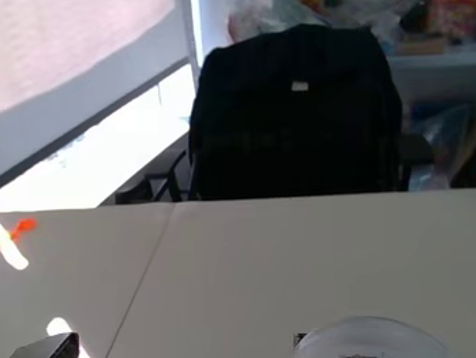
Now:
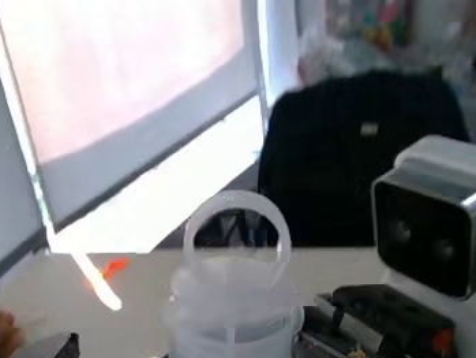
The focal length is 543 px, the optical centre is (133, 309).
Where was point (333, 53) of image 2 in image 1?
[263, 11]
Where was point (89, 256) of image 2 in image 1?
out of view
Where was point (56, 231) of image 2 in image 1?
out of view
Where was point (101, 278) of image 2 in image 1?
[8, 238]
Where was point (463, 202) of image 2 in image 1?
out of view
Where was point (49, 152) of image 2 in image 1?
out of view
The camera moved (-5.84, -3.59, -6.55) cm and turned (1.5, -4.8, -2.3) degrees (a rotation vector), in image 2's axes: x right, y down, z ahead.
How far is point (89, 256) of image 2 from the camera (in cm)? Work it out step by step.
Same point in image 1: out of view, so can't triangulate
Estimated depth: about 91.8 cm
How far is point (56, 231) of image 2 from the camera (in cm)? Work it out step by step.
Same point in image 1: out of view, so can't triangulate
Estimated depth: about 128.1 cm
